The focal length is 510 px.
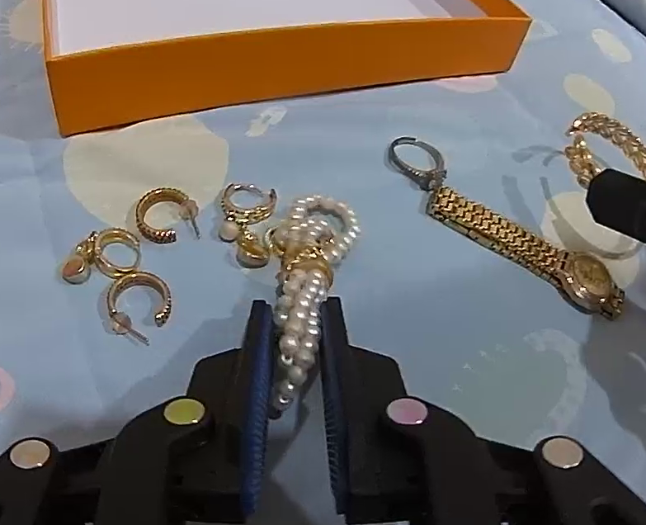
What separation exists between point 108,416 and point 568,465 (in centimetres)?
9.9

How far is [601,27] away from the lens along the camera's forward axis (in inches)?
11.66

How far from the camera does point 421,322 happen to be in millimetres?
144

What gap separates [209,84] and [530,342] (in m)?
0.133

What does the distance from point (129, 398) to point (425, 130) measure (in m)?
0.141

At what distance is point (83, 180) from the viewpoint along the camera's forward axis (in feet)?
0.476

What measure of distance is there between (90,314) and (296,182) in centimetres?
7.6

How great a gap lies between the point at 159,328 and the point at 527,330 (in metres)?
0.108

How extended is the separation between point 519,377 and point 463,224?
0.054m

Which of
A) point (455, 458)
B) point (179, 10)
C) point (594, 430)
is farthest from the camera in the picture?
point (179, 10)

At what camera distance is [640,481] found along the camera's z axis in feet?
0.411

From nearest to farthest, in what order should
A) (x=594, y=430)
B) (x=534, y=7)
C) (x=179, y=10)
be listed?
(x=594, y=430)
(x=179, y=10)
(x=534, y=7)

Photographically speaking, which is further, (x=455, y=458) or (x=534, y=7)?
(x=534, y=7)

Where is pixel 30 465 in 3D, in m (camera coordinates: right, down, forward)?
(-0.044, 0.033, 0.065)

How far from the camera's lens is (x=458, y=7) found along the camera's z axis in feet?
0.787

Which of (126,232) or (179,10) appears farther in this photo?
(179,10)

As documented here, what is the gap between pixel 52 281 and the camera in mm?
126

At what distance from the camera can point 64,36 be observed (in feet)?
0.585

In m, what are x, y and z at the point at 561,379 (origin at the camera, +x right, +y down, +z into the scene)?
(0.072, 0.038, 0.141)

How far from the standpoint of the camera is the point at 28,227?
0.434 feet

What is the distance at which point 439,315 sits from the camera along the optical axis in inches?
5.74

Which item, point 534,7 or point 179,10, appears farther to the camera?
point 534,7

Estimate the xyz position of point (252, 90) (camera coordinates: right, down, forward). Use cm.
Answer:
(-2.5, -6.0, 17.0)
